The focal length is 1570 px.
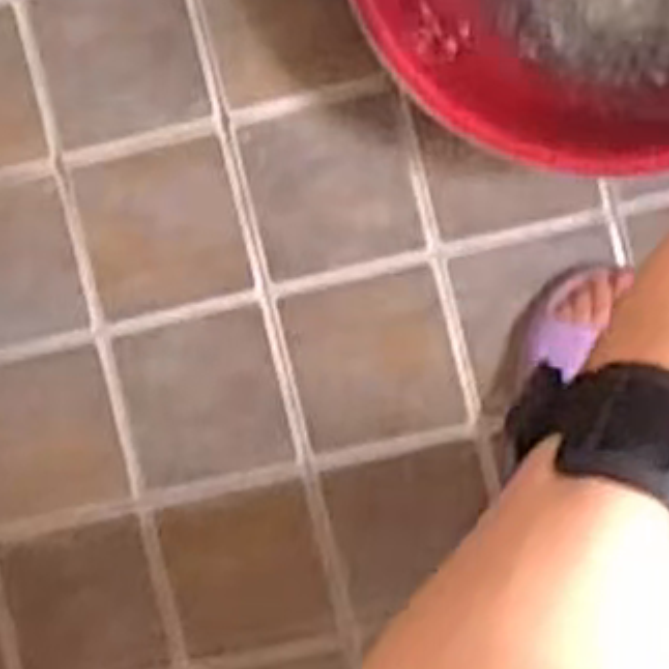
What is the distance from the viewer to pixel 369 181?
1.253 m

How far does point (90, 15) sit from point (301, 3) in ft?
0.561

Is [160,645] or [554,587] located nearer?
[554,587]

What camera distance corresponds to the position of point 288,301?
127.4 centimetres

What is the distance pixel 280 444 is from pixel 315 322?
105mm

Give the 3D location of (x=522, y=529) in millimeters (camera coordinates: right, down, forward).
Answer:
(45, 46, 375)

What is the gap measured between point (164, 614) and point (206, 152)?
15.12 inches

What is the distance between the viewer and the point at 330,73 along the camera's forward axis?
1.274m

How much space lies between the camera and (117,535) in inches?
52.47

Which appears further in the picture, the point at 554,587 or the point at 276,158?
the point at 276,158

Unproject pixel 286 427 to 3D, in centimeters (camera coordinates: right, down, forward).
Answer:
(-3.8, 7.5, 129.3)

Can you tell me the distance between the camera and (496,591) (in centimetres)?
36.1

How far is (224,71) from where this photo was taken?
126.6 centimetres

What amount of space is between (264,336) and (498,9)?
1.081 feet

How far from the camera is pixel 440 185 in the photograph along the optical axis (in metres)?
1.238

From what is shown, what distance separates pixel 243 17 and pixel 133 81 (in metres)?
0.104

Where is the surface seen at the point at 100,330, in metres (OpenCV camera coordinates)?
(-0.193, -0.004, 1.310)

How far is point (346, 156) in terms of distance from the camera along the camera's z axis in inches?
49.44

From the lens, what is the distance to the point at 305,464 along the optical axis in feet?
4.237
